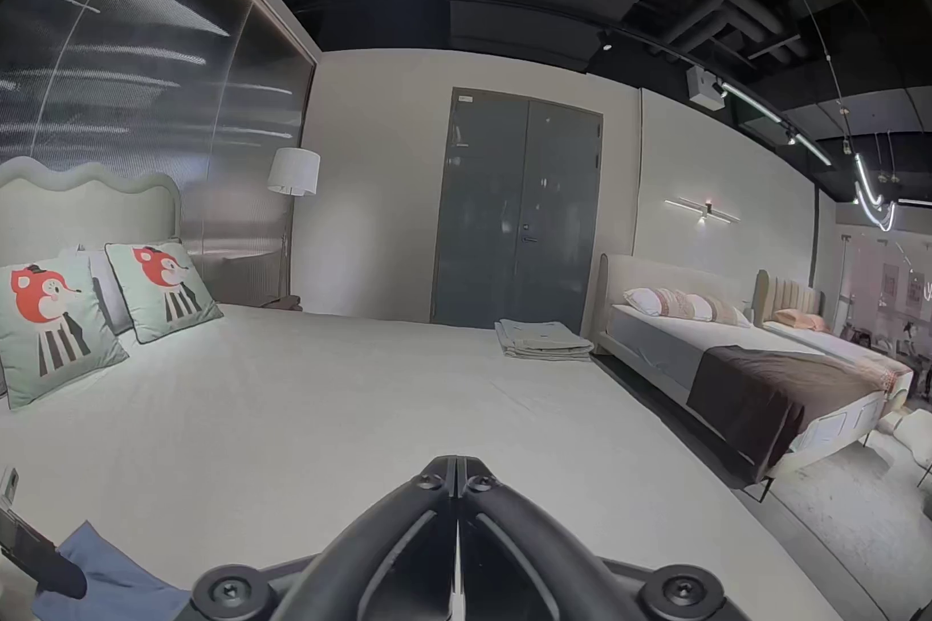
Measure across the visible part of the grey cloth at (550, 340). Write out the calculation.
Actual span: about 31.9 cm
Endpoints: (497, 338), (590, 343)
Apparent span = sqrt((590 - 497)^2 + (343 - 338)^2) = 93 px
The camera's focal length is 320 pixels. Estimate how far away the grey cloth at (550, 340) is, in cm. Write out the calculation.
Distance = focal length * actual span / apparent span = 320 * 31.9 / 93 = 109.8 cm
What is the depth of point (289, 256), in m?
2.681
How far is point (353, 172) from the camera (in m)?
2.595
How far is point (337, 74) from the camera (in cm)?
237.1
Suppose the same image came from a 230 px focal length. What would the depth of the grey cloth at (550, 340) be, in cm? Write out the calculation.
Distance = focal length * actual span / apparent span = 230 * 31.9 / 93 = 78.9 cm
